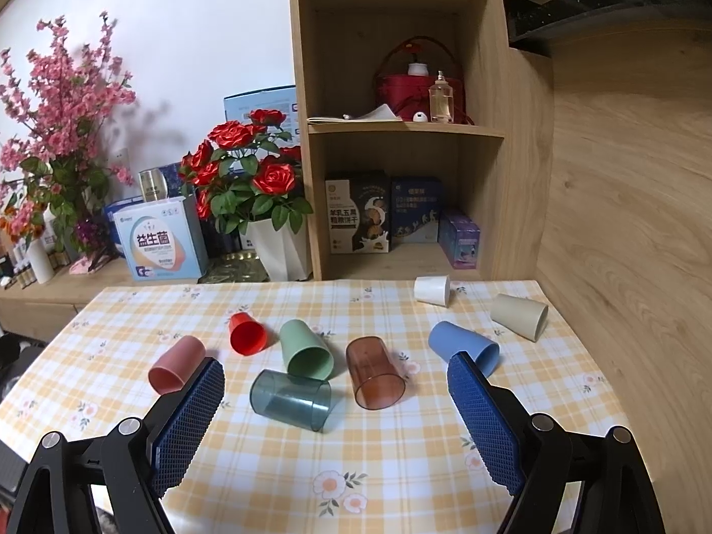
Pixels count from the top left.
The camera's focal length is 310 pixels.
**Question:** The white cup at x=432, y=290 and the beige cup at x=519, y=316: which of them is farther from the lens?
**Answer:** The white cup.

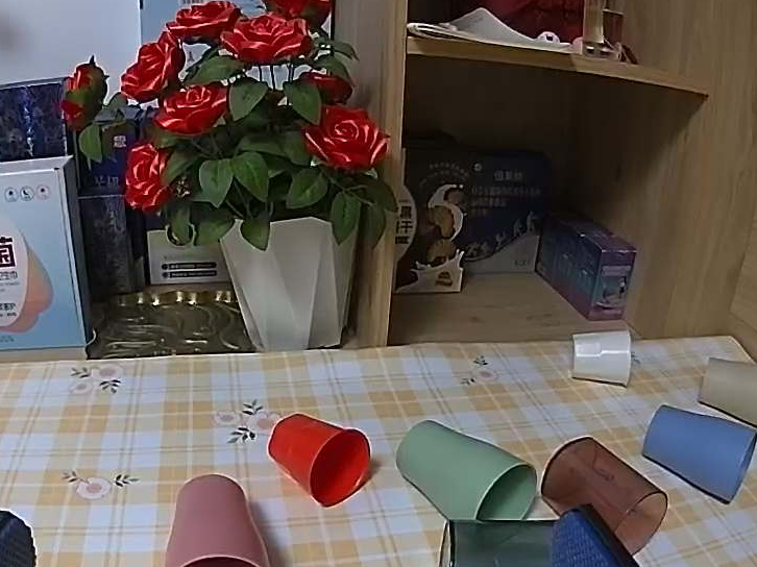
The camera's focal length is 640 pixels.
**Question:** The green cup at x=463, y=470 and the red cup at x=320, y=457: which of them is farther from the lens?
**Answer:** The red cup.

